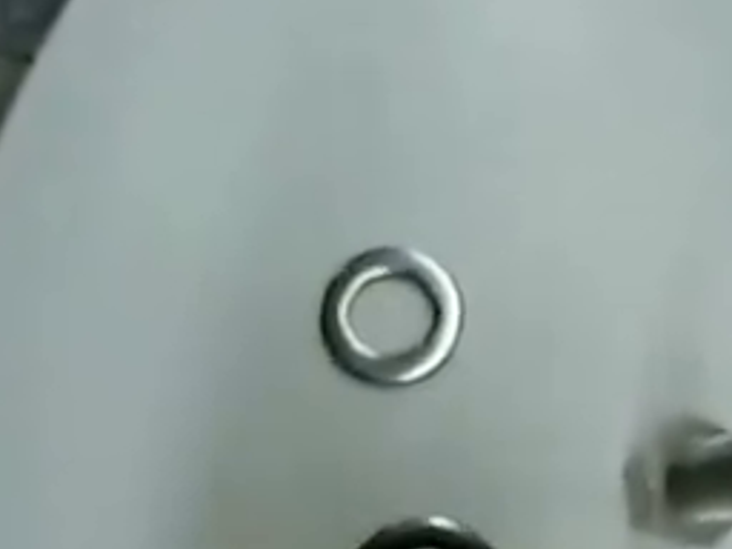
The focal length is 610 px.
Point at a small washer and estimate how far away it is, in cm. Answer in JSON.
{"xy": [387, 264], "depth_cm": 15.6}
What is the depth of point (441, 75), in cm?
17.6
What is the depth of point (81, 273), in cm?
16.0
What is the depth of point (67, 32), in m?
0.19
